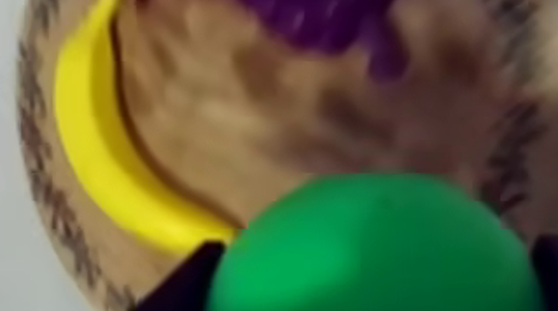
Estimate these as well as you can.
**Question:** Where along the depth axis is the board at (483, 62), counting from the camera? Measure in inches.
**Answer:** Maybe 10.8 inches.

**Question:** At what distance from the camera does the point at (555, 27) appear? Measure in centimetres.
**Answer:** About 25.6 centimetres from the camera.

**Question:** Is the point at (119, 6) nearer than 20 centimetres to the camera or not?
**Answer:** no

